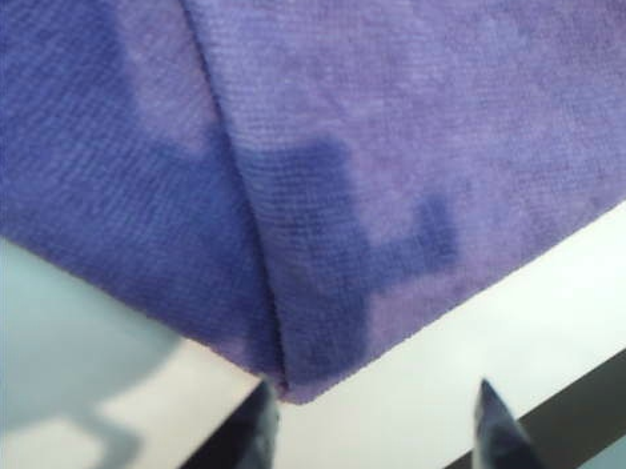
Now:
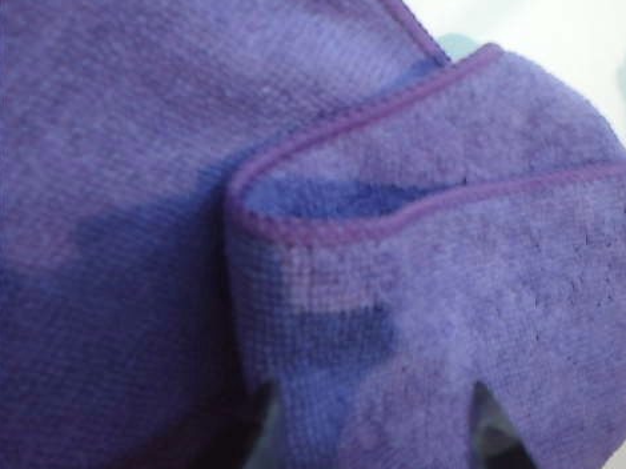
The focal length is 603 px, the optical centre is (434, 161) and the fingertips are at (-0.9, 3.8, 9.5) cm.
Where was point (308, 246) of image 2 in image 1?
out of view
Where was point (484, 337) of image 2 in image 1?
[458, 58]
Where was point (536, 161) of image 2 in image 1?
out of view
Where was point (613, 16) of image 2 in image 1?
out of view
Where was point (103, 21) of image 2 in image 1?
out of view
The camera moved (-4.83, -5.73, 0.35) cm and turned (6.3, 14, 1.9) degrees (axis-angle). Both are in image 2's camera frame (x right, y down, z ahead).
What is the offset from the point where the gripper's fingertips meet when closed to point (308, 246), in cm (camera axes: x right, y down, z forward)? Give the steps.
In image 1: out of view, so can't triangulate
Depth by eye ≈ 10.5 cm
Right of the camera = (x - centre x) × depth / focal length = (308 - 434) × 10.5 / 603 = -2.2 cm
Down from the camera = (y - centre y) × depth / focal length = (246 - 161) × 10.5 / 603 = 1.5 cm
Offset = (right, down, depth) - fingertips = (-2.2, 1.5, 10.5) - (-0.9, 3.8, 9.5) = (-1.3, -2.3, 1.0) cm
Would closing now pinch that exact spot? no
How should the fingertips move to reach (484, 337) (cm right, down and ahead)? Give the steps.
In image 1: (458, 58)
Lens distortion: small
Without the rotation = (458, 58) rotated by (-6.3, -14, -1.9) degrees = (307, 126)
Parallax in y = 126 - 337 = -211 px
Pixels from centre = 126 - 161 = -35 px
Depth = (focal length × move down - pixels from centre × move ahead) / parallax = (603 × (-5.73) - (-35) × 0.35) / (-211) = (-3455.19 - (-12.25)) / (-211) = -3442.94 / (-211) = 16.3 cm
Right of the camera = (x - centre x) × depth / focal length = (484 - 434) × 16.3 / 603 = 1.4 cm
Down from the camera = (y - centre y) × depth / focal length = (337 - 161) × 16.3 / 603 = 4.8 cm
Offset = (right, down, depth) - fingertips = (1.4, 4.8, 16.3) - (-0.9, 3.8, 9.5) = (2.3, 1.0, 6.8) cm
Would closing now pinch that exact spot? no
